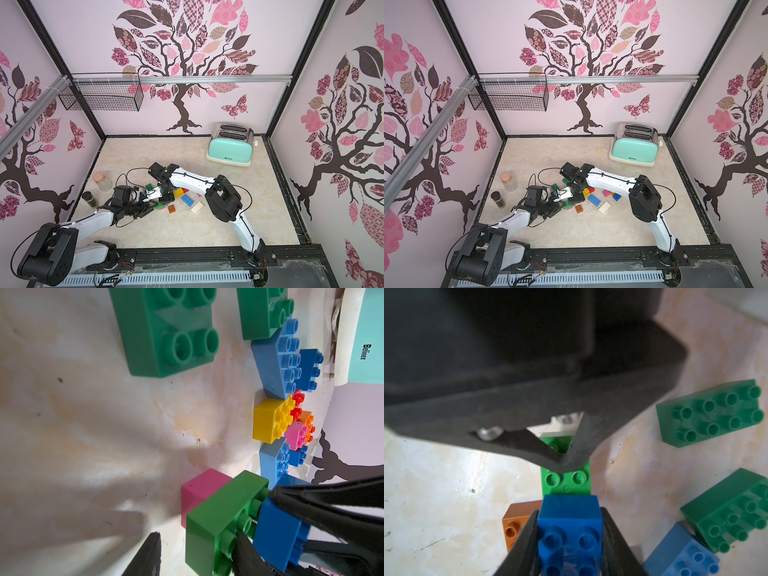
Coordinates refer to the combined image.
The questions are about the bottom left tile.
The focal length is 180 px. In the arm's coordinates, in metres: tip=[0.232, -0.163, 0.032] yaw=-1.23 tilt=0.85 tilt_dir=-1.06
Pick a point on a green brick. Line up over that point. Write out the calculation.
Green brick: pixel (215, 506)
Going straight down, the gripper lands at: (193, 543)
Offset right in the image ≈ 0.011 m
Offset up in the image ≈ 0.018 m
Image right, in the arm's axes = (cos(yaw), sin(yaw)) = (cos(-1.23), sin(-1.23)) = (0.334, -0.942)
Image up, in the arm's axes = (-sin(yaw), cos(yaw)) = (0.942, 0.334)
Move = offset right × image right + offset up × image up = 0.011 × (0.334, -0.942) + 0.018 × (0.942, 0.334) = (0.021, -0.004) m
Target = tip + move = (0.232, -0.163) + (0.021, -0.004) = (0.253, -0.167) m
Distance to move = √(0.021² + (-0.004)²) = 0.021 m
Lined up before moving (within 0.02 m)? 0.021 ≥ 0.02, so no
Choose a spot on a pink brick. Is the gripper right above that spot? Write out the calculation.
Pink brick: pixel (200, 487)
Going straight down, the gripper lands at: (193, 543)
Offset right in the image ≈ 0.019 m
Offset up in the image ≈ 0.018 m
Image right, in the arm's axes = (cos(yaw), sin(yaw)) = (cos(-1.23), sin(-1.23)) = (0.334, -0.942)
Image up, in the arm's axes = (-sin(yaw), cos(yaw)) = (0.942, 0.334)
Move = offset right × image right + offset up × image up = 0.019 × (0.334, -0.942) + 0.018 × (0.942, 0.334) = (0.023, -0.012) m
Target = tip + move = (0.232, -0.163) + (0.023, -0.012) = (0.255, -0.175) m
Distance to move = √(0.023² + (-0.012)²) = 0.026 m
Lined up (within 0.02 m)? 0.026 ≥ 0.02, so no
